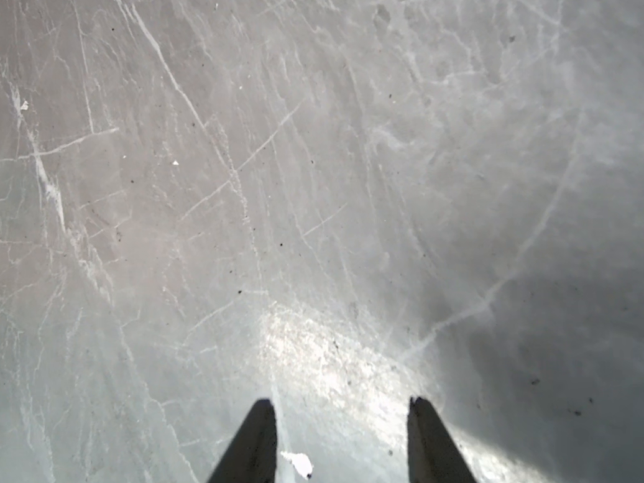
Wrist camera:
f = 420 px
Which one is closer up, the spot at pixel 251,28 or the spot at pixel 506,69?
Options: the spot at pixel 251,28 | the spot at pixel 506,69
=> the spot at pixel 506,69
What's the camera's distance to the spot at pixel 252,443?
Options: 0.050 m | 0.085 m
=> 0.085 m
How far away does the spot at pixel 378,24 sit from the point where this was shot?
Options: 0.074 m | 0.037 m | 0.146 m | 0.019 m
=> 0.146 m
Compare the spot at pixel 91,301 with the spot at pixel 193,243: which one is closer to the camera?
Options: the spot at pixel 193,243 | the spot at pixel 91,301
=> the spot at pixel 193,243
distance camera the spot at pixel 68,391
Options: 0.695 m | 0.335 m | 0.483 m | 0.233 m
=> 0.233 m
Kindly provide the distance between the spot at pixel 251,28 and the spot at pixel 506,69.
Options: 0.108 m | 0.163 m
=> 0.108 m
